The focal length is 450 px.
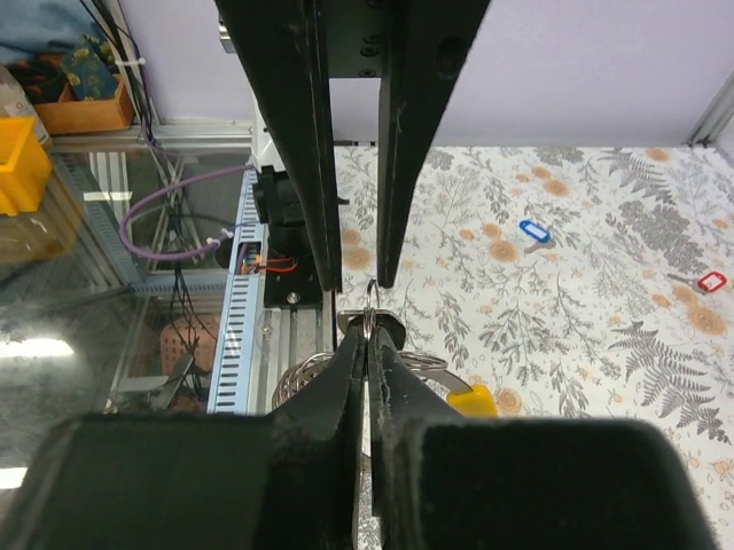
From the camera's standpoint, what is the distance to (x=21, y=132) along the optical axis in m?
0.598

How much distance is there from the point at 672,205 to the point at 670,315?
23.4cm

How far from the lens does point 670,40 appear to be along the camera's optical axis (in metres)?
0.723

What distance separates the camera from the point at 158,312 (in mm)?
524

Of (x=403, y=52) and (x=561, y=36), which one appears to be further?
(x=561, y=36)

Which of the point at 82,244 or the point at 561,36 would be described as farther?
the point at 561,36

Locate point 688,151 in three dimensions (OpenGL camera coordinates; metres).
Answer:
(0.572, 0.232, -0.799)

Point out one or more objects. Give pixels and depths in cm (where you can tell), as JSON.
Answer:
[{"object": "blue key", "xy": [533, 233], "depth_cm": 64.0}, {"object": "keyring", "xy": [369, 312]}]

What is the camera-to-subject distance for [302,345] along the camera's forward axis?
19.97 inches

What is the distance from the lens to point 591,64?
0.745m

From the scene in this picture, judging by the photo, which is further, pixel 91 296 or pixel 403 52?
pixel 91 296

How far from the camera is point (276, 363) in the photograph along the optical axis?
49.0 centimetres

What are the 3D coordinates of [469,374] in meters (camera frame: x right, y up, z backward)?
(0.109, -0.104, -0.495)

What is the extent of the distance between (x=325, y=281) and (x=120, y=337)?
0.443m

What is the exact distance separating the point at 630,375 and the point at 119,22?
2.663 feet

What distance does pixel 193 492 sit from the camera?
0.101ft

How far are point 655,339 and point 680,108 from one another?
0.535 metres

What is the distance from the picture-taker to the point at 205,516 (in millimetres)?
30
